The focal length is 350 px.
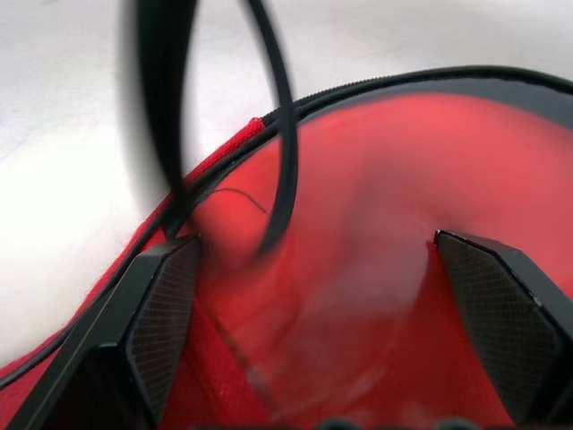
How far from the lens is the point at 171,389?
3.05 inches

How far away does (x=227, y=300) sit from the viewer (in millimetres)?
95

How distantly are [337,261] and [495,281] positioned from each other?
0.038 metres

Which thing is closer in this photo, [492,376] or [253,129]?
[492,376]

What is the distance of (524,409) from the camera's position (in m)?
0.066

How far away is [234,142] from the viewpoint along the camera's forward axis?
118 millimetres

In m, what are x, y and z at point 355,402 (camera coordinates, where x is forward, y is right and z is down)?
(0.082, 0.017, 0.044)

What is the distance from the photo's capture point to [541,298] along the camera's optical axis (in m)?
0.064

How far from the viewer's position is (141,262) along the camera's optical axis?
2.85 inches

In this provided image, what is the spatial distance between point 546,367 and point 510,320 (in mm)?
11

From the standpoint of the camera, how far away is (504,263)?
0.072m

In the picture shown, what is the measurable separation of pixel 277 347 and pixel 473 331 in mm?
47

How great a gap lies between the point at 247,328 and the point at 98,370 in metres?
0.041

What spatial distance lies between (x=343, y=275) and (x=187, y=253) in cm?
4.1

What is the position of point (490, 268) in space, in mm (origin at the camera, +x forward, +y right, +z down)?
(76, 45, 12)

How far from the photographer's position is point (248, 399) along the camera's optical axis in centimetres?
8.1

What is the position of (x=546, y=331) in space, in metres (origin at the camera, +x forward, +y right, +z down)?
(0.061, 0.046, 0.020)

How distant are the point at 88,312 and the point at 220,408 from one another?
0.121 ft

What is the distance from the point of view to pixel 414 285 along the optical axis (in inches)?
3.85

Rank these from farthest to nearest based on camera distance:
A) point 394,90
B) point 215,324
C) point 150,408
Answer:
1. point 394,90
2. point 215,324
3. point 150,408

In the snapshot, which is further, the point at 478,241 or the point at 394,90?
the point at 394,90

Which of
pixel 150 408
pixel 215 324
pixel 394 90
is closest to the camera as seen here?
pixel 150 408
